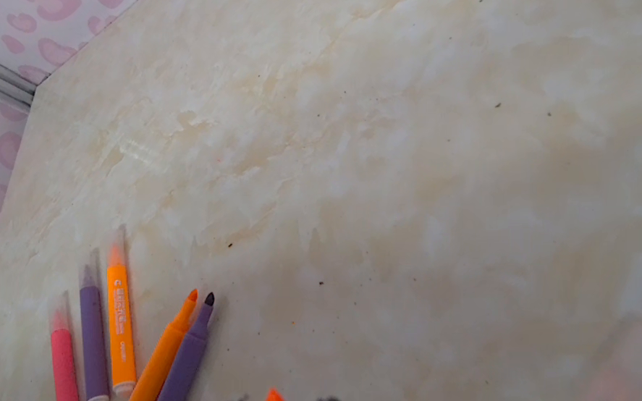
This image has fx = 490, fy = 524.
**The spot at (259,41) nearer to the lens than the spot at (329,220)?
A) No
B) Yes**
A

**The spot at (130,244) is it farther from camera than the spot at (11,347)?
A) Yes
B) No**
B

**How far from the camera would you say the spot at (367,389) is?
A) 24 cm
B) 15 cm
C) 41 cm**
A

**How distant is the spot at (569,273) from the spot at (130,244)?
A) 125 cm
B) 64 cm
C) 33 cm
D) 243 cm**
C

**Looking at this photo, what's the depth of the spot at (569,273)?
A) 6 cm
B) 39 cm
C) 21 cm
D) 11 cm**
C

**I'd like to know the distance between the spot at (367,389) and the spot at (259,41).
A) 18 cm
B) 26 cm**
B

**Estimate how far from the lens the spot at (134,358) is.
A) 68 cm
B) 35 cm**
B

